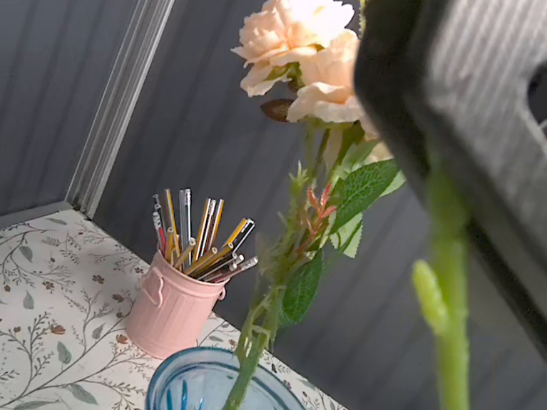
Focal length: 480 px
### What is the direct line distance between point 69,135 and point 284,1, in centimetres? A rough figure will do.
56 cm

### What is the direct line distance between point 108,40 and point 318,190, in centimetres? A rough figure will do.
55 cm

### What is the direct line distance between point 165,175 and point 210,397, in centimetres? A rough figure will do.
55 cm

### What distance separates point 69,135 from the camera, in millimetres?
743 mm

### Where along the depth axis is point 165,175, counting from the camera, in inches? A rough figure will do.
31 in

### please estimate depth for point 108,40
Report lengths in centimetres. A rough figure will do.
71 cm

